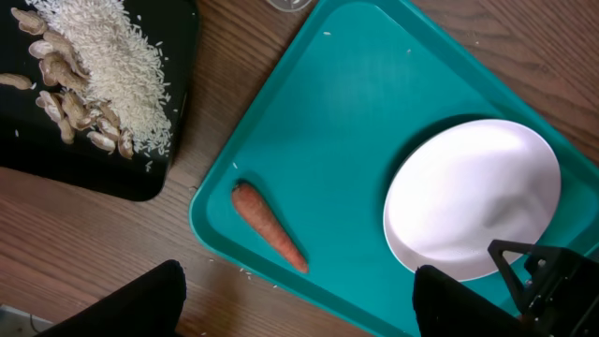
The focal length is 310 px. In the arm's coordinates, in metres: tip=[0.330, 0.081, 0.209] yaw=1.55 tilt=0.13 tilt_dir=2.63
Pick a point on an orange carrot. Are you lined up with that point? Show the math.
Orange carrot: pixel (250, 205)
Where the gripper would land: (286, 131)
Gap right in the picture ≈ -0.036 m
Gap up in the picture ≈ -0.067 m
Picture right, in the arm's axes = (cos(yaw), sin(yaw)) = (cos(1.55), sin(1.55)) = (0.021, 1.000)
Picture up, in the arm's axes = (-sin(yaw), cos(yaw)) = (-1.000, 0.021)
Move = gap right × picture right + gap up × picture up = -0.036 × (0.021, 1.000) + (-0.067) × (-1.000, 0.021) = (0.066, -0.037) m
Target = tip + move = (0.330, 0.081) + (0.066, -0.037) = (0.396, 0.044) m
Length of the move = √(0.066² + (-0.037)²) = 0.076 m
Lined up (within 0.02 m)? 0.076 ≥ 0.02, so no
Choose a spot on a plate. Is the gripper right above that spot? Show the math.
Plate: pixel (473, 195)
Where the gripper would land: (286, 131)
Gap right in the picture ≈ 0.203 m
Gap up in the picture ≈ -0.070 m
Picture right, in the arm's axes = (cos(yaw), sin(yaw)) = (cos(1.55), sin(1.55)) = (0.021, 1.000)
Picture up, in the arm's axes = (-sin(yaw), cos(yaw)) = (-1.000, 0.021)
Move = gap right × picture right + gap up × picture up = 0.203 × (0.021, 1.000) + (-0.070) × (-1.000, 0.021) = (0.074, 0.202) m
Target = tip + move = (0.330, 0.081) + (0.074, 0.202) = (0.404, 0.283) m
Length of the move = √(0.074² + 0.202²) = 0.215 m
Lined up (within 0.02 m)? 0.215 ≥ 0.02, so no
